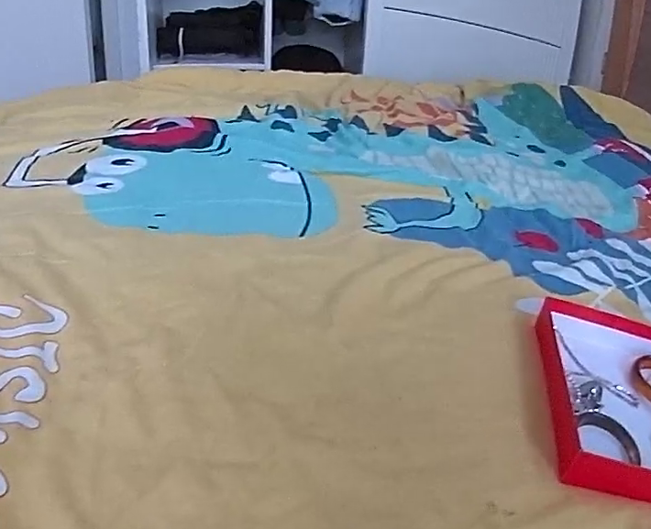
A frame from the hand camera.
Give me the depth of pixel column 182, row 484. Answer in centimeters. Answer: Looks like 33.6 cm.
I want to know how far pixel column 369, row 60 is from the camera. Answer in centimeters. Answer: Somewhere near 169.6 cm.
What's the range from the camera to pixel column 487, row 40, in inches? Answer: Its depth is about 67.3 in.
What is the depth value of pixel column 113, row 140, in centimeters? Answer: 89.0 cm from the camera.
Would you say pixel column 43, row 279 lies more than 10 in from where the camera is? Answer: Yes
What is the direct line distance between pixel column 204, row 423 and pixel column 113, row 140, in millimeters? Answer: About 654 mm apart.
